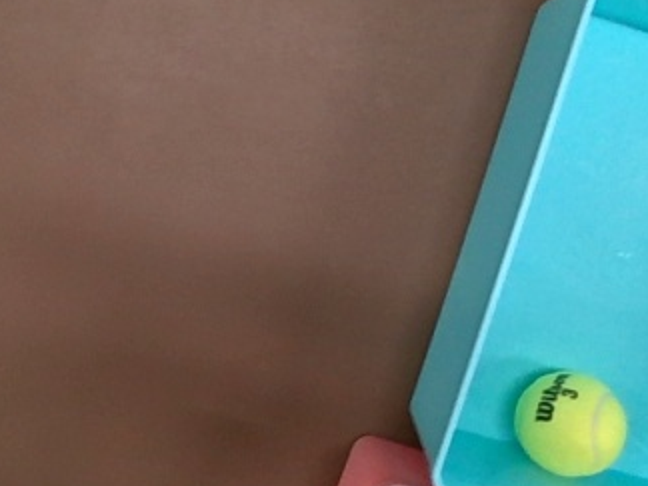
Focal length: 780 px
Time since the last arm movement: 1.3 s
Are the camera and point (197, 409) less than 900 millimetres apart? Yes
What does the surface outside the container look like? A plain brown surface.
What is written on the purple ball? The ball is yellow-green, reading "Wilson".
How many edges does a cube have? A cube has 12 edges.
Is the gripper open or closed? No gripper fingers are visible in the photo, so it can't be told.
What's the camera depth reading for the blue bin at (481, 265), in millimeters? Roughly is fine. ~498 millimetres
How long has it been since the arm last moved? It has been 1.3 s since the arm last moved.
